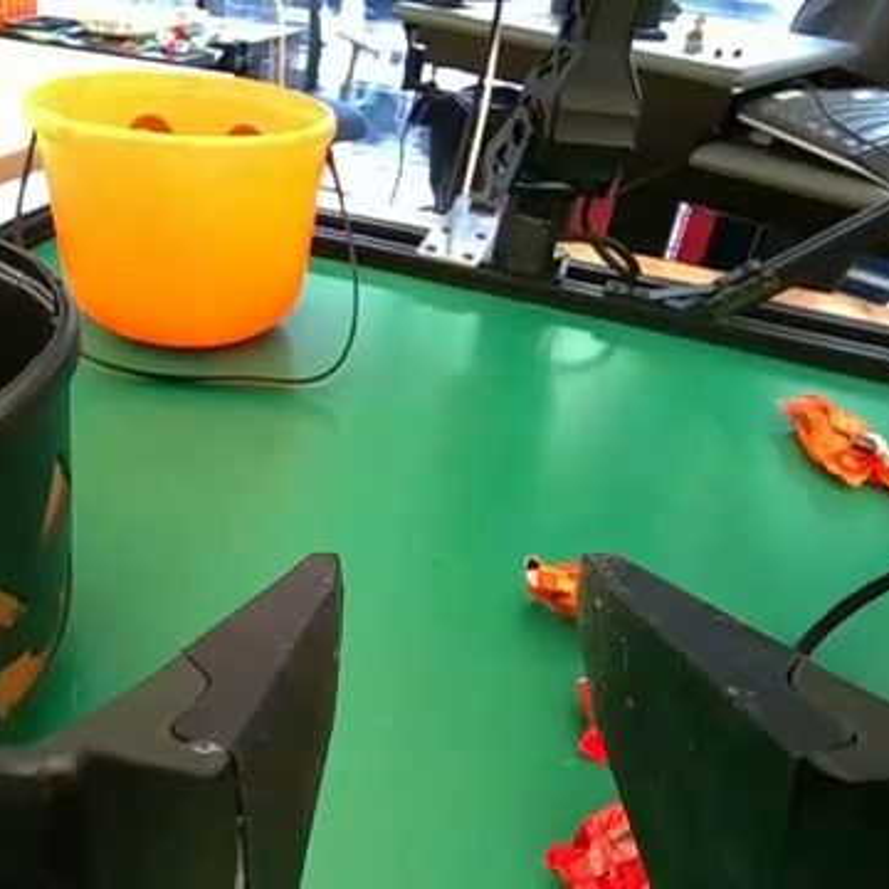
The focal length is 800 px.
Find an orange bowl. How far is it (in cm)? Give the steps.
Pixel: (188, 201)
Edge pixels: (53, 209), (317, 209)
Size in the image = 317 - 53 = 264 px
Physical size: about 14.9 cm
Distance = focal length * physical size / size in the image = 800 * 14.9 / 264 = 45.2 cm
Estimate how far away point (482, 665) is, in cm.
31.5
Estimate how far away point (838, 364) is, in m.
0.573
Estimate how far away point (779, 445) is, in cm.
47.8
